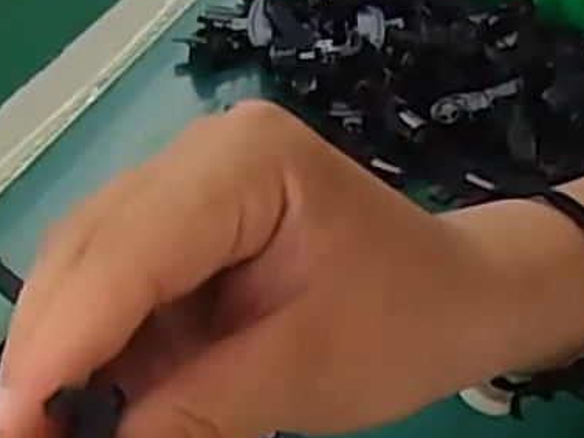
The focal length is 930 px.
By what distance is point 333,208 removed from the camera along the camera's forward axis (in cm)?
18.4

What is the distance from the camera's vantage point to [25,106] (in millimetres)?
471

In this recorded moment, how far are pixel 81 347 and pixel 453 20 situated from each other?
0.33 metres

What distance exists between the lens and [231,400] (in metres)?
0.17

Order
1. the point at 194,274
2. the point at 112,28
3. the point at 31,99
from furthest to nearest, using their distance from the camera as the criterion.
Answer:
the point at 112,28
the point at 31,99
the point at 194,274

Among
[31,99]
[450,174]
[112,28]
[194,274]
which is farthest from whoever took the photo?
[112,28]

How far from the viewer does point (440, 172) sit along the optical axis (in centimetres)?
41.3

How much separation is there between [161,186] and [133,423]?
0.04m

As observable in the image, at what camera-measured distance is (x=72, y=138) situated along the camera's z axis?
0.45m

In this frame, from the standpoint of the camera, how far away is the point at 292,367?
0.18m

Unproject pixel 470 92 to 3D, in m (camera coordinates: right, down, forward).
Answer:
(0.077, -0.056, 0.416)

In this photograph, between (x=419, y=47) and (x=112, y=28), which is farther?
(x=112, y=28)

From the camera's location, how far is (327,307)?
7.20 inches

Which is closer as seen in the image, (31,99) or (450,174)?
(450,174)

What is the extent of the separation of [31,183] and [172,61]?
11.7 cm

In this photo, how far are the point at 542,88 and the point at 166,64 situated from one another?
192 mm

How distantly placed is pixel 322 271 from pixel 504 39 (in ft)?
0.99

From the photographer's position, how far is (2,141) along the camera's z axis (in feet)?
1.49

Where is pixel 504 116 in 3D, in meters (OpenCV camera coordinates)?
(0.091, -0.045, 0.418)

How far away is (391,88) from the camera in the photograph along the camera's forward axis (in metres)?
0.42

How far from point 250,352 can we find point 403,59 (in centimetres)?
27.4

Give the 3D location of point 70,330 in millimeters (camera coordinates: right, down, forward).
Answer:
(-38, 19, 156)

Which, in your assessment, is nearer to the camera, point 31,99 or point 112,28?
point 31,99
